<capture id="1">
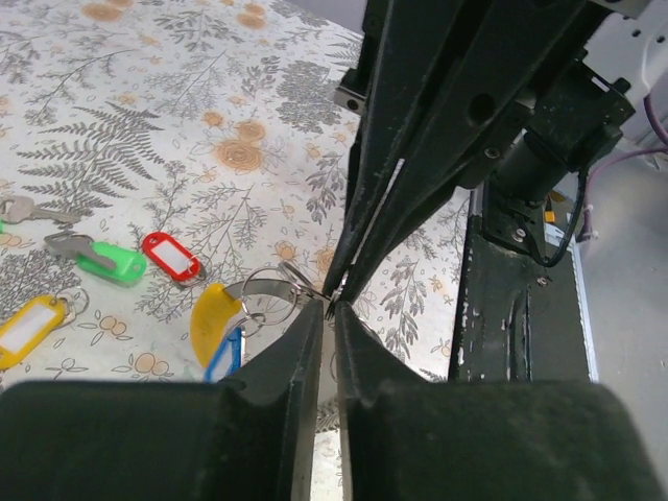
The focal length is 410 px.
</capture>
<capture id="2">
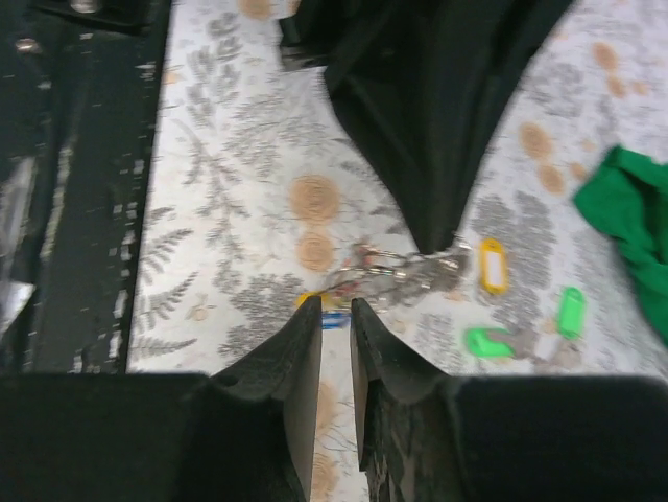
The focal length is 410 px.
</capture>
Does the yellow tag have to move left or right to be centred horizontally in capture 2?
left
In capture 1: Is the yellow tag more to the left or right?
left
